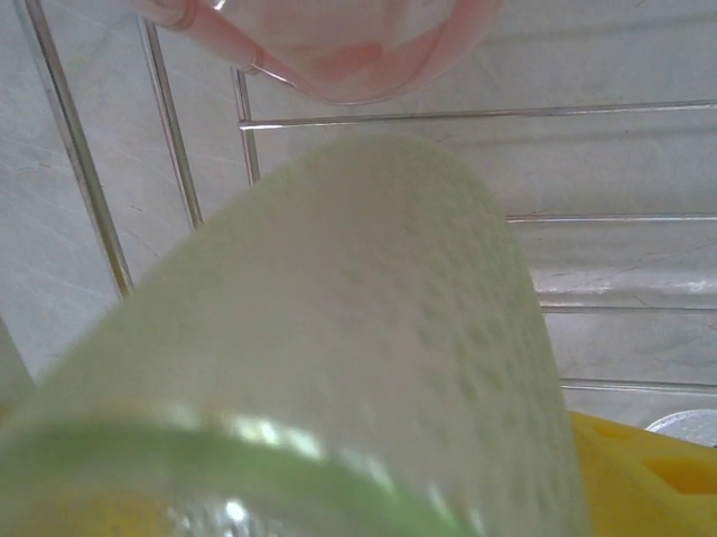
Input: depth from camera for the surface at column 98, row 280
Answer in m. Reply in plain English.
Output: Along the camera's viewing axis, the surface at column 98, row 280 is 0.194 m out.
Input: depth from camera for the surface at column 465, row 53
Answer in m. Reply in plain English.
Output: Along the camera's viewing axis, the surface at column 465, row 53 is 0.132 m out.
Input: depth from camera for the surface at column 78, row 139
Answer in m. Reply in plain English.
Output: Along the camera's viewing axis, the surface at column 78, row 139 is 0.165 m out.
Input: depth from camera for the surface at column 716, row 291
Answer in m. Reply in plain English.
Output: Along the camera's viewing axis, the surface at column 716, row 291 is 0.153 m out.
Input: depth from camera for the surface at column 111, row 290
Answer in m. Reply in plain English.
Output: Along the camera's viewing axis, the surface at column 111, row 290 is 0.195 m out.
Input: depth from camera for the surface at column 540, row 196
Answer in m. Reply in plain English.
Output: Along the camera's viewing axis, the surface at column 540, row 196 is 0.148 m out.
